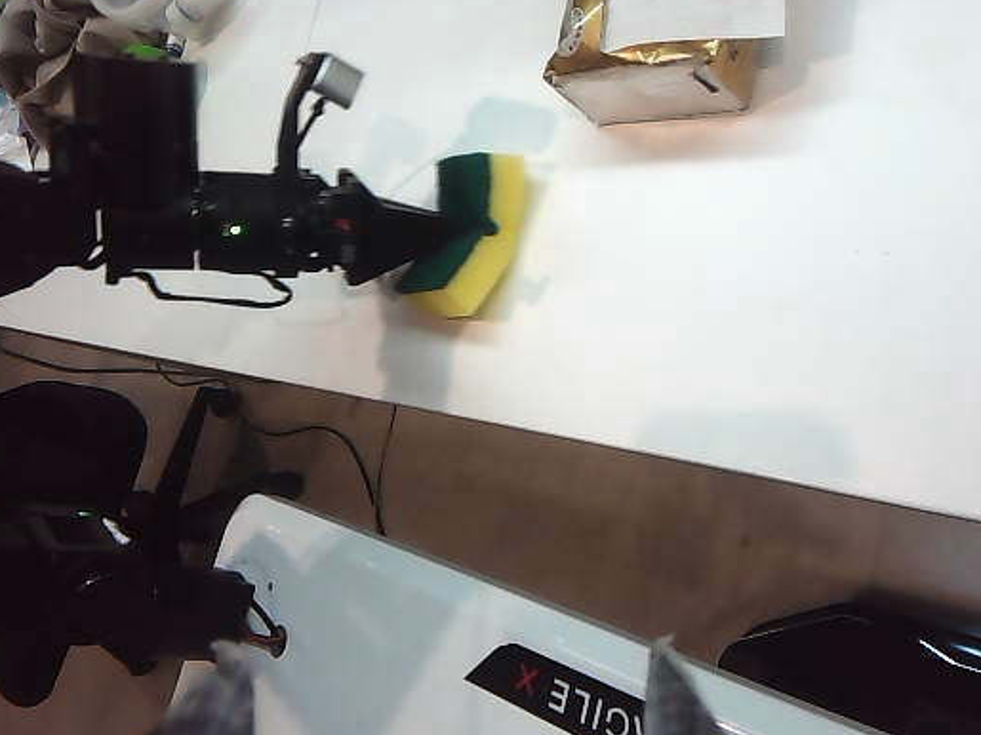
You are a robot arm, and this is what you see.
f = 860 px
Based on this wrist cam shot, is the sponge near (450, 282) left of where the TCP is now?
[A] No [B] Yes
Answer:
B
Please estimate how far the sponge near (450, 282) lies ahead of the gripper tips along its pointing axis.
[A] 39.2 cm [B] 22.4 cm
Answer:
A
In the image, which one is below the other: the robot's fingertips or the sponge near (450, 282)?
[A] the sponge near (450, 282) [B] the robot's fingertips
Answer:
B
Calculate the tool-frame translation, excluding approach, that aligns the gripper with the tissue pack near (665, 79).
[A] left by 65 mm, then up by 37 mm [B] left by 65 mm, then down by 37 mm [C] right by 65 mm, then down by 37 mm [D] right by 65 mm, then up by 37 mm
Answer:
C
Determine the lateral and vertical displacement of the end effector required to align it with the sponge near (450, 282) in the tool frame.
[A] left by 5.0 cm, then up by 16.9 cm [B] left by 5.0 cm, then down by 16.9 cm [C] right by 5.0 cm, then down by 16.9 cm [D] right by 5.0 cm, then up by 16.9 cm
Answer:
B
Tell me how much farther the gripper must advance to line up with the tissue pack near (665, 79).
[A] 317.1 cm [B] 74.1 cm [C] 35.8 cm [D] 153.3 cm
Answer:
C
